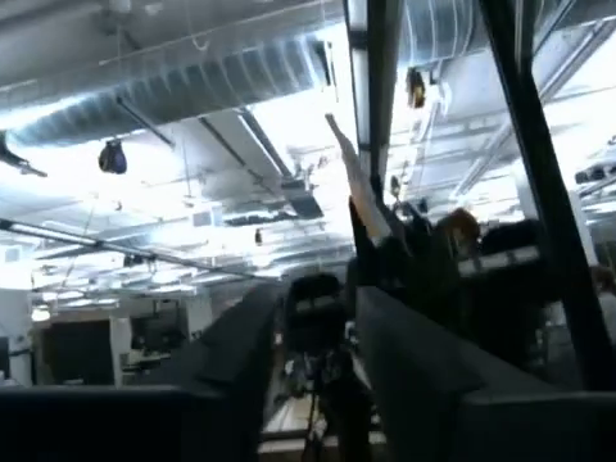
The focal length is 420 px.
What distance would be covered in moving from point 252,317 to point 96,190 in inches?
187.91

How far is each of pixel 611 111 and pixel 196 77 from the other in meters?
4.10

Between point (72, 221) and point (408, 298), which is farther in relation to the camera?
point (72, 221)

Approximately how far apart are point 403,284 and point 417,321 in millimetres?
190

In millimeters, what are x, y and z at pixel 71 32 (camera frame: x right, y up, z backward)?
(-1325, 1110, -2248)

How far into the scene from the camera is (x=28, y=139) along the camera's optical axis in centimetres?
267.3

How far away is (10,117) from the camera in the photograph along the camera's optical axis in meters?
2.52

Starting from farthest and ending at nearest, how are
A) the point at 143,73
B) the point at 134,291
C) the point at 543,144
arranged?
the point at 134,291
the point at 143,73
the point at 543,144

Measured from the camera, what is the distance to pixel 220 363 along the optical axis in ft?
0.21

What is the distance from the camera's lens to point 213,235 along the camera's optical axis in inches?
210.95

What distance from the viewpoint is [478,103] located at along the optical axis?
3812 millimetres

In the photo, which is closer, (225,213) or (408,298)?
(408,298)

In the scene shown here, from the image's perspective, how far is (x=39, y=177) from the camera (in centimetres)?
368.6

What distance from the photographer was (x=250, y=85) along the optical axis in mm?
2252

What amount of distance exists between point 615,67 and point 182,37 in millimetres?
3472

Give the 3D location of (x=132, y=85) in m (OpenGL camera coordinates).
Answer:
(-1.020, 0.847, -2.363)

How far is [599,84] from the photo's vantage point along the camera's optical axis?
372.7 centimetres

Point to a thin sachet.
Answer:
(347, 162)
